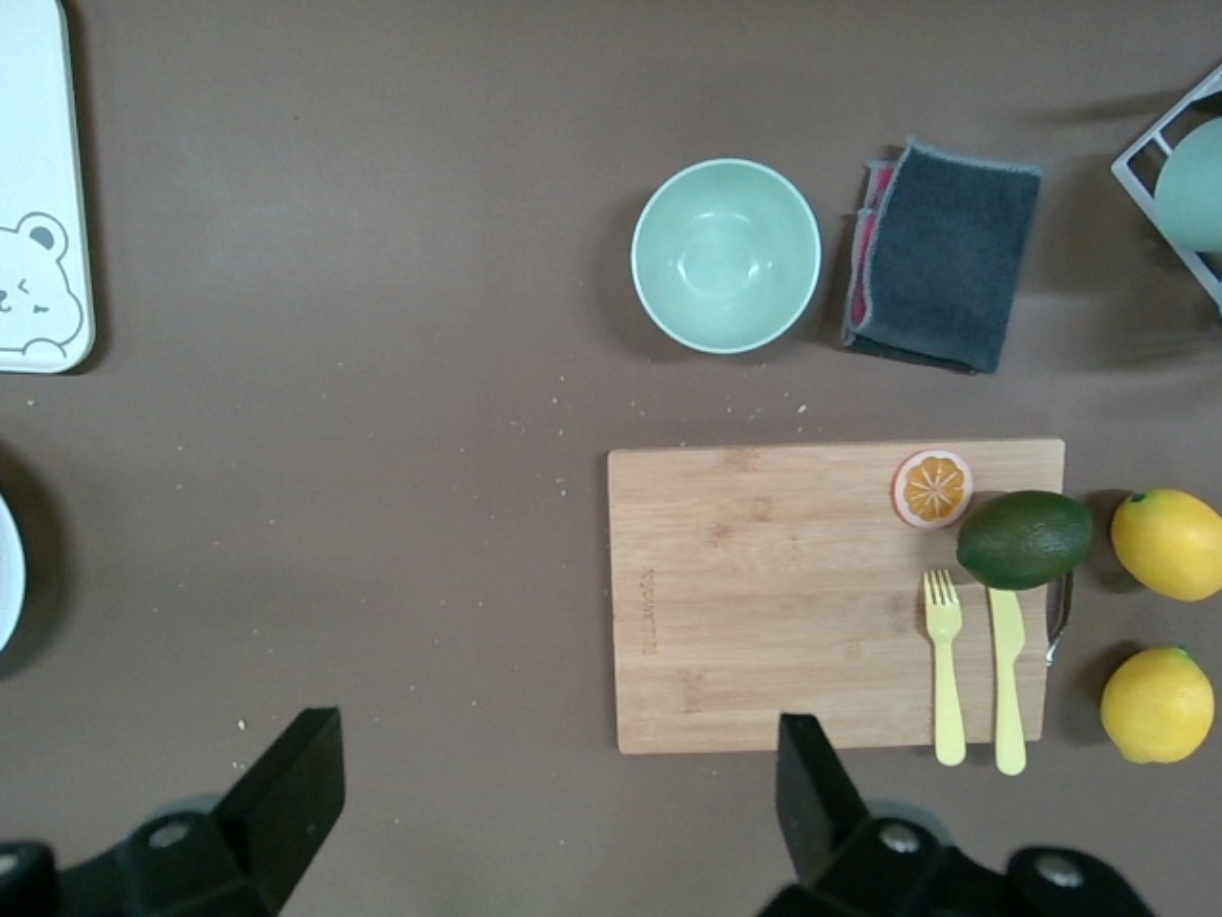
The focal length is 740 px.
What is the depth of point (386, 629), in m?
0.57
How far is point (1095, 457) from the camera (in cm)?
53.9
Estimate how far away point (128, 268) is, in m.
0.53
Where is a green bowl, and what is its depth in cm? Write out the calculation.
Pixel: (728, 253)
Opposite edges: (726, 159), (726, 352)
Size in the image = 352 - 159 = 193 px
Actual size ≈ 12.0 cm
Depth = focal length × actual size / size in the image = 740 × 12.0 / 193 = 46.0 cm
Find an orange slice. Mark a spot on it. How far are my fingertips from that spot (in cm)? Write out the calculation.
Where the fingertips would meet: at (567, 730), depth ≈ 16.4 cm
Orange slice: at (930, 491), depth ≈ 52.7 cm
Forward = object depth - fingertip depth = 52.7 - 16.4 = 36.3 cm
Right of the fingertips ≈ 23.6 cm
Down from the fingertips ≈ -3.8 cm
Total distance = √(forward² + right² + down²) = √(36.3² + 23.6² + (-3.8)²) = 43.5 cm
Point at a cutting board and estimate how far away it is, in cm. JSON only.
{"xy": [766, 562], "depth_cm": 54.2}
